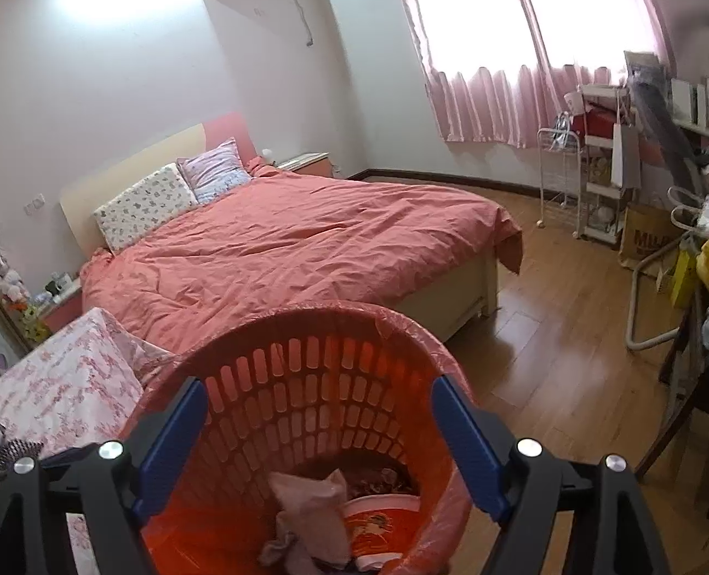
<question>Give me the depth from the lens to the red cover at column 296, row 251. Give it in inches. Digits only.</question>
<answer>40.9</answer>
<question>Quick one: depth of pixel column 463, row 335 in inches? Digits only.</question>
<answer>48.6</answer>
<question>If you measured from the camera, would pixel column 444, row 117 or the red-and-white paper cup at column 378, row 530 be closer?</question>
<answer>red-and-white paper cup at column 378, row 530</answer>
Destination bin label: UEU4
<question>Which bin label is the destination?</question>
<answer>The destination bin label is UEU4.</answer>
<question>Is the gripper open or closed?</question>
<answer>It is open.</answer>
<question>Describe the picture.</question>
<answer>A gripper is positioned at a red plastic basket with some rubbish in it, in a bedroom with a bed, pink curtains and a wooden floor.</answer>
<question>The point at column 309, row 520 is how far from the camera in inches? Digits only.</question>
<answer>11.2</answer>
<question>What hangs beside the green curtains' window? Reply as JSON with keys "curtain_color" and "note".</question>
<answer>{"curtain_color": "pink", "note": "The curtains are pink, not green; a thin cord or cable hangs on the wall to the left of the window."}</answer>
